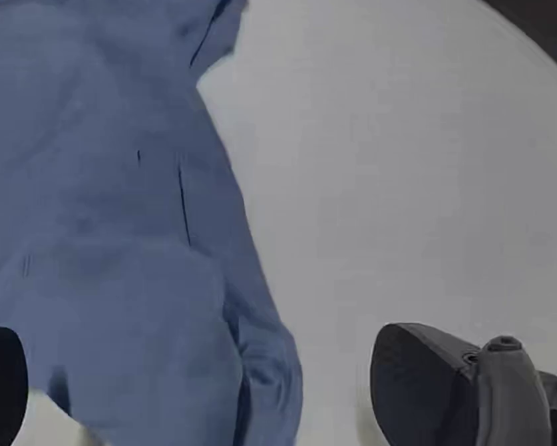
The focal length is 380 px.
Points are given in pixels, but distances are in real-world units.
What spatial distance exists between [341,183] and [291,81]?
105 millimetres

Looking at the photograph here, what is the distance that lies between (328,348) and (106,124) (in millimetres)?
189

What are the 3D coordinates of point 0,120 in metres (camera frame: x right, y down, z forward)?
(-0.204, -0.070, 0.218)

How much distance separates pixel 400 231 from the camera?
215 mm

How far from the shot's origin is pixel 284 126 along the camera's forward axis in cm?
25.0

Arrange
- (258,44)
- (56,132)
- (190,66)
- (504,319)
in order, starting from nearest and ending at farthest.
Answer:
(504,319)
(56,132)
(190,66)
(258,44)

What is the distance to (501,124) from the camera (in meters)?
0.29

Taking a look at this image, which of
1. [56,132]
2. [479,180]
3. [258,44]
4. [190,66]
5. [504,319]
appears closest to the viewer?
[504,319]

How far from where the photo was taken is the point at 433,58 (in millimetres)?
337

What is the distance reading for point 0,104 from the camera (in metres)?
0.23

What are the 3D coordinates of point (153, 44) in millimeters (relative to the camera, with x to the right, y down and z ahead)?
(-102, -147, 277)

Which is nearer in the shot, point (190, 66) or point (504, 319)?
point (504, 319)

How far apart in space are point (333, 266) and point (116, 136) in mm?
153

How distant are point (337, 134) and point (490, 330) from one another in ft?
0.51

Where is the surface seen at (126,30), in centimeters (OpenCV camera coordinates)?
(-13.2, -17.0, 28.5)

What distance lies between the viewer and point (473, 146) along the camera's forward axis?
0.27 m

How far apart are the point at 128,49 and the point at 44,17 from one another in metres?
0.12

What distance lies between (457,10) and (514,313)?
0.43 metres

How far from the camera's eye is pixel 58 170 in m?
0.20

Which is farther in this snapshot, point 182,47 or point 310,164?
point 182,47

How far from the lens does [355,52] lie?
1.050ft

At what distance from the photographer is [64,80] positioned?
0.801 feet
